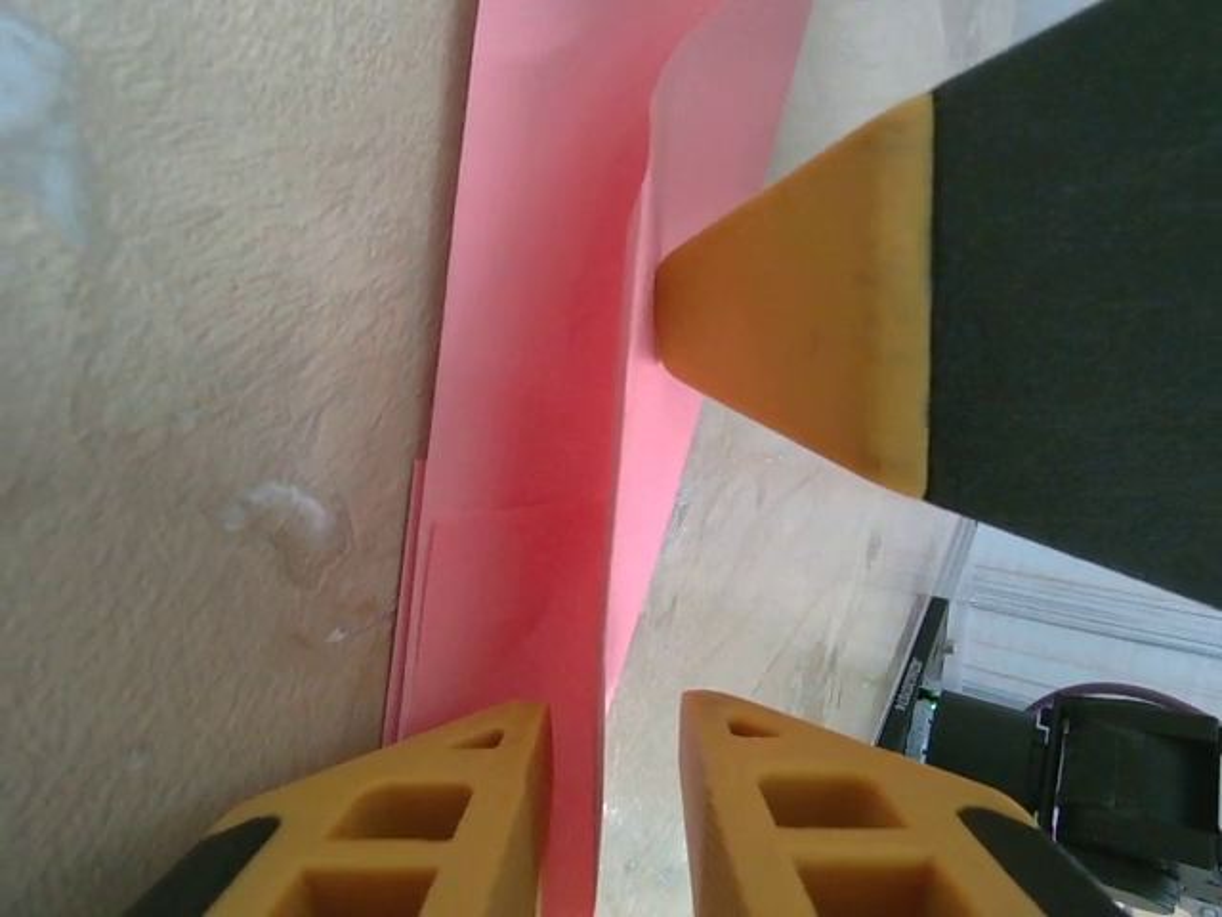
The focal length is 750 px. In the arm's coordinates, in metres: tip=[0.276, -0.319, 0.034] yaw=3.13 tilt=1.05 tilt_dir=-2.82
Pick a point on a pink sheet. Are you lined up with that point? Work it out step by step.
Pink sheet: pixel (625, 115)
Going straight down, the gripper lands at: (523, 697)
Gap right in the image: about 0.022 m
Gap up in the image: about 0.079 m
Image right, in the arm's axes = (cos(yaw), sin(yaw)) = (cos(3.13), sin(3.13)) = (-1.000, 0.012)
Image up, in the arm's axes = (-sin(yaw), cos(yaw)) = (-0.012, -1.000)
Move = gap right * image right + gap up * image up = 0.022 * (-1.000, 0.012) + 0.079 * (-0.012, -1.000) = (-0.023, -0.079) m
Target = tip + move = (0.276, -0.319) + (-0.023, -0.079) = (0.253, -0.398) m
Distance to move = sqrt((-0.023)^2 + (-0.079)^2) = 0.082 m
Lined up (within 0.02 m)? 0.082 >= 0.02, so no
